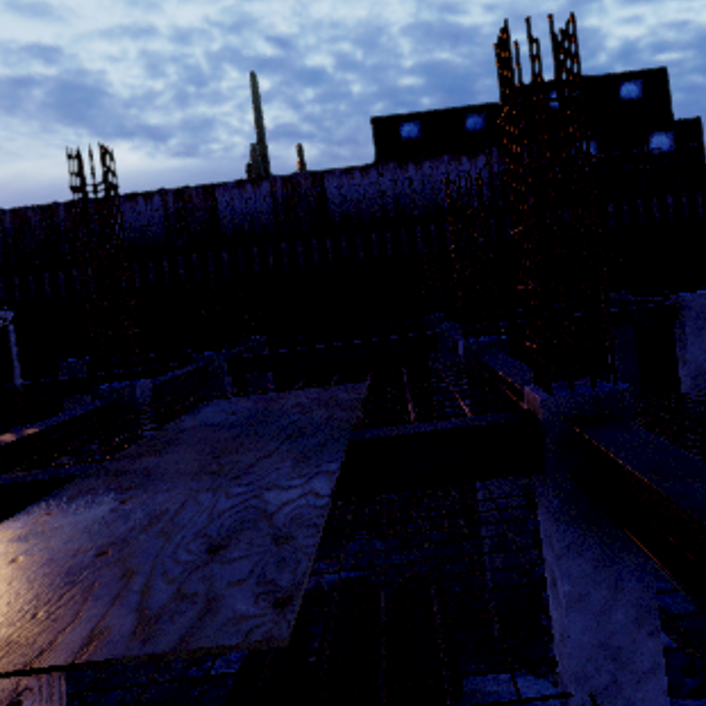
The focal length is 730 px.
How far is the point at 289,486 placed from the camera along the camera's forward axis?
12.2 feet

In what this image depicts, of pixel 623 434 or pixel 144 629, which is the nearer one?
pixel 144 629

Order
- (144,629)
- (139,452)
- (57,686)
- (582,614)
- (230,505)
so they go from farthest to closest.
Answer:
(139,452) → (582,614) → (230,505) → (144,629) → (57,686)

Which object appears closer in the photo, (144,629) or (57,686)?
(57,686)

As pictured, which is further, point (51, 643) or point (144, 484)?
point (144, 484)

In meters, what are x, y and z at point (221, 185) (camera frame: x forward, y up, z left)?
(26.67, 6.23, 4.79)

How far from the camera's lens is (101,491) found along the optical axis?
4.22 m

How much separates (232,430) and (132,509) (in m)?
2.01

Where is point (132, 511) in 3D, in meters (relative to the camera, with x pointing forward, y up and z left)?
(3.67, -0.76, 1.06)

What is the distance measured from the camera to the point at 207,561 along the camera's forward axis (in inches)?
110

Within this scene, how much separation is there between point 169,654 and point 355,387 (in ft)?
17.4

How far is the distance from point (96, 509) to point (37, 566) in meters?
0.79

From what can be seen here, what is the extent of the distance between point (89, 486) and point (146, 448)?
3.42 ft

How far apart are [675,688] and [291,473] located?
18.0ft

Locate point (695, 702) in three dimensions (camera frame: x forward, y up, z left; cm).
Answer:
(606, -288, -285)

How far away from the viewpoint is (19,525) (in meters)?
3.72

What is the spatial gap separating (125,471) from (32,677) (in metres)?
2.63

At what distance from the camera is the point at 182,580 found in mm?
2642

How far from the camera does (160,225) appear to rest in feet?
88.3

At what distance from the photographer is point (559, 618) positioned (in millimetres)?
5071

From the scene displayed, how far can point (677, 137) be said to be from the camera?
84.3 feet

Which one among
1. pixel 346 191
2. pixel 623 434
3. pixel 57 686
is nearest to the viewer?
pixel 57 686

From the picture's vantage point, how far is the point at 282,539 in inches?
115
